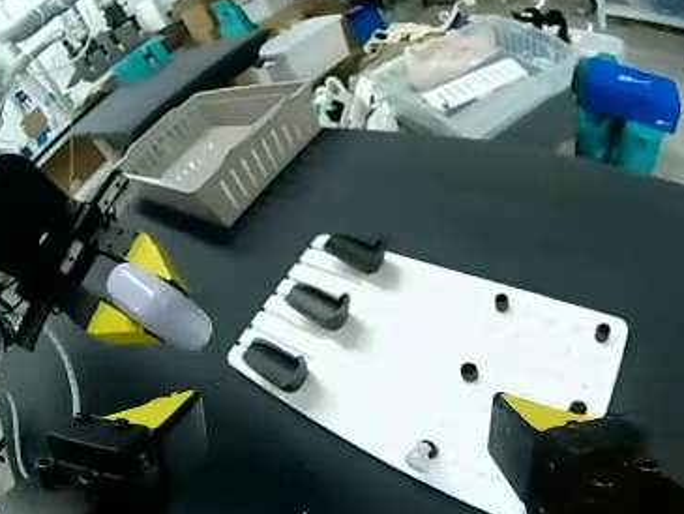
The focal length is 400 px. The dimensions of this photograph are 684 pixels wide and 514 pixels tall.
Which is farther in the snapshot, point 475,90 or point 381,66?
point 381,66

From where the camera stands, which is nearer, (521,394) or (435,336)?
(521,394)

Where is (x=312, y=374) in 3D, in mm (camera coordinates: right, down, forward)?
(-24, 93, 304)

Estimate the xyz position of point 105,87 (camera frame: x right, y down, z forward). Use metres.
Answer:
(-1.855, -1.323, 2.493)

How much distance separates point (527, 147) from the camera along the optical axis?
15.54 inches

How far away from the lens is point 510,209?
0.349 metres

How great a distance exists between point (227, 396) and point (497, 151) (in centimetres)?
37.6

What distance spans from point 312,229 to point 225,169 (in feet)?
0.448

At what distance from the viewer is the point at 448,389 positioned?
256mm

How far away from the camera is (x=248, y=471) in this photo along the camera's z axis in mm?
273

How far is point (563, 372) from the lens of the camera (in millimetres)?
231

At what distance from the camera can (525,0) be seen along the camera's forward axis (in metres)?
2.667

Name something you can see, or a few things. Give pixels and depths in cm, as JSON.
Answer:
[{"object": "board", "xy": [386, 347], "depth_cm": 29.6}]

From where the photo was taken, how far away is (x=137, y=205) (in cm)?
66.2

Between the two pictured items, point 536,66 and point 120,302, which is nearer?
point 120,302

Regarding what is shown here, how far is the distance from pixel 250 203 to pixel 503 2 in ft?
11.404

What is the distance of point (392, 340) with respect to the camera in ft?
0.978

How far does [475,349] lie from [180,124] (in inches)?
27.31
